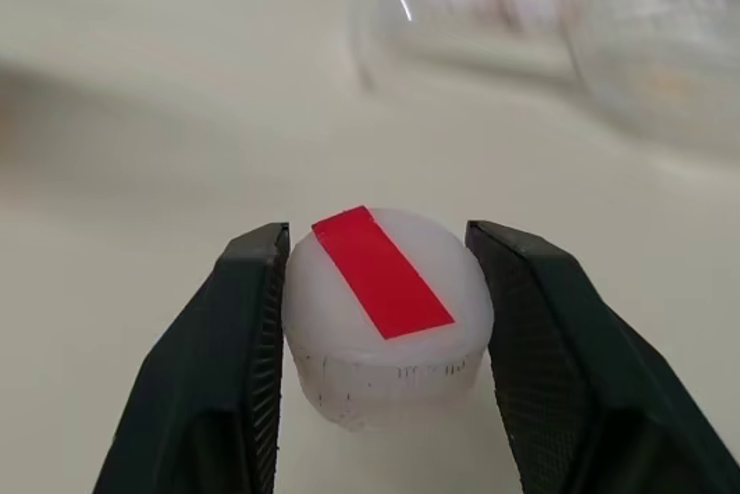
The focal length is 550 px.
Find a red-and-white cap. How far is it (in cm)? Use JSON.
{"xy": [387, 312], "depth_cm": 7.7}
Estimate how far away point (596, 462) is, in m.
0.060
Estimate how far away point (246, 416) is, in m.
0.059
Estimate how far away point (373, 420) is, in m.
0.081
